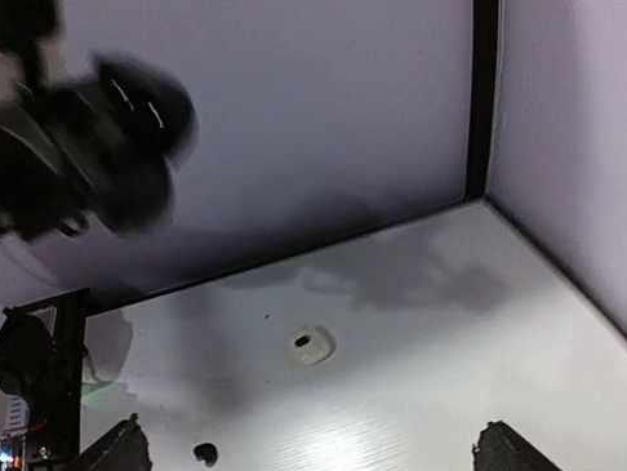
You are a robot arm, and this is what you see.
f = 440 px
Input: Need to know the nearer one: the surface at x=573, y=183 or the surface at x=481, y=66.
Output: surface at x=573, y=183
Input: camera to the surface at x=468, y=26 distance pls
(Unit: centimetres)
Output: 61.1
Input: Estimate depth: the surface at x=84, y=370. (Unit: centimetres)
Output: 55.5
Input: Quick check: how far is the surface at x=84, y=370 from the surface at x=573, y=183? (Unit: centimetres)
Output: 74.9
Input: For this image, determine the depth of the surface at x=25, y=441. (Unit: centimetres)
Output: 45.2
